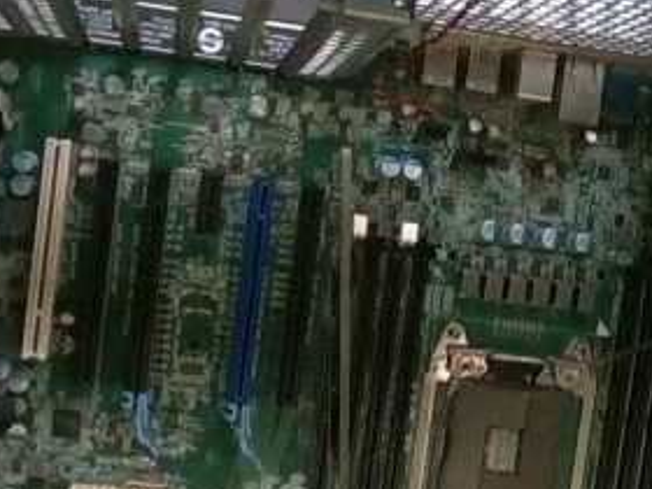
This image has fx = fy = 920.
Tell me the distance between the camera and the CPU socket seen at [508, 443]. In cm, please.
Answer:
The camera is 39.7cm from the CPU socket seen at [508, 443].
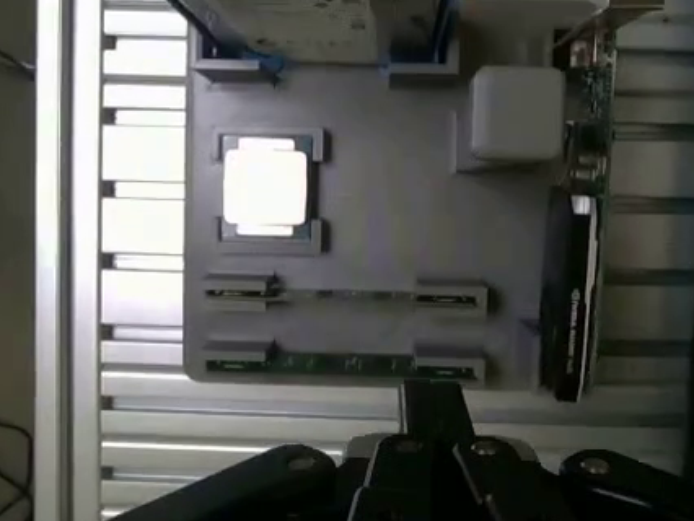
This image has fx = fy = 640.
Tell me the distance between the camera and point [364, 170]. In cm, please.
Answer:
The camera is 33.6cm from point [364, 170].
